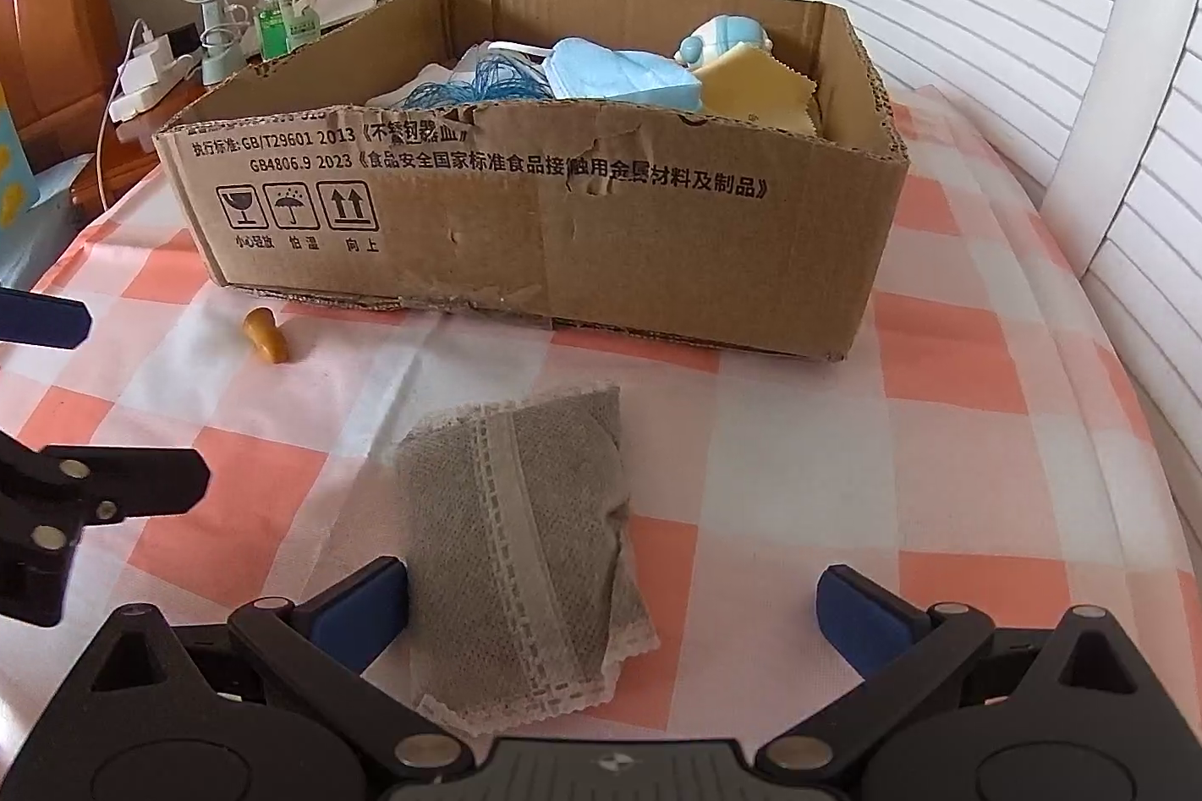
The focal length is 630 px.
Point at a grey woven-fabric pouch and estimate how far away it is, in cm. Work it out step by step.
Pixel: (519, 545)
Edges: (409, 580), (628, 546)
Apparent span = √((628 - 409)² + (580 - 546)²) = 222 px
True span ≈ 5.1 cm
Depth = focal length × true span / apparent span = 630 × 5.1 / 222 = 14.5 cm
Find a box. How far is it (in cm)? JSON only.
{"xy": [553, 224], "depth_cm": 17.5}
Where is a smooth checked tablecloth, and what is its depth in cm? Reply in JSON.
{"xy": [959, 385], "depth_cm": 19.5}
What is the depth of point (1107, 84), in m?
0.224
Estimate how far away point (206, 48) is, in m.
0.563
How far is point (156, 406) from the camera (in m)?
0.189
